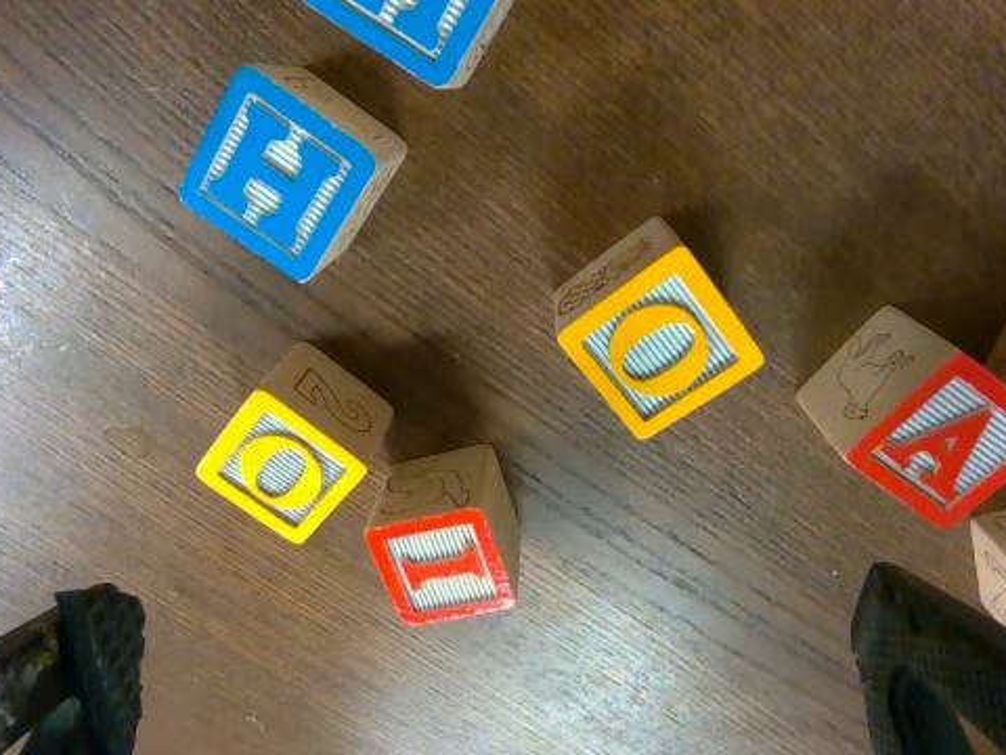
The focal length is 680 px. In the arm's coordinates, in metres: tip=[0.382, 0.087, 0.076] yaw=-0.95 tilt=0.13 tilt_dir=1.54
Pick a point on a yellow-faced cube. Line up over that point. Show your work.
Yellow-faced cube: at (654, 338)
Spot straight below the gripper: (508, 390)
Gap right in the picture ~ 0.029 m
Gap up in the picture ~ 0.026 m
Picture right, in the arm's axes = (cos(yaw), sin(yaw)) = (cos(-0.95), sin(-0.95)) = (0.582, -0.813)
Picture up, in the arm's axes = (-sin(yaw), cos(yaw)) = (0.813, 0.582)
Move = gap right * picture right + gap up * picture up = 0.029 * (0.582, -0.813) + 0.026 * (0.813, 0.582) = (0.038, -0.008) m
Target = tip + move = (0.382, 0.087) + (0.038, -0.008) = (0.420, 0.079) m
Length of the move = sqrt(0.038**2 + (-0.008)**2) = 0.039 m
Lined up already (within 0.02 m)? 0.039 >= 0.02, so no
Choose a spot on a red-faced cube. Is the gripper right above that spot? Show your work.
Red-faced cube: at (445, 531)
Spot straight below the gripper: (508, 390)
Gap right in the picture ~ -0.012 m
Gap up in the picture ~ -0.023 m
Picture right, in the arm's axes = (cos(yaw), sin(yaw)) = (cos(-0.95), sin(-0.95)) = (0.582, -0.813)
Picture up, in the arm's axes = (-sin(yaw), cos(yaw)) = (0.813, 0.582)
Move = gap right * picture right + gap up * picture up = -0.012 * (0.582, -0.813) + (-0.023) * (0.813, 0.582) = (-0.026, -0.004) m
Target = tip + move = (0.382, 0.087) + (-0.026, -0.004) = (0.356, 0.083) m
Length of the move = sqrt((-0.026)**2 + (-0.004)**2) = 0.026 m
Lined up (within 0.02 m)? 0.026 >= 0.02, so no
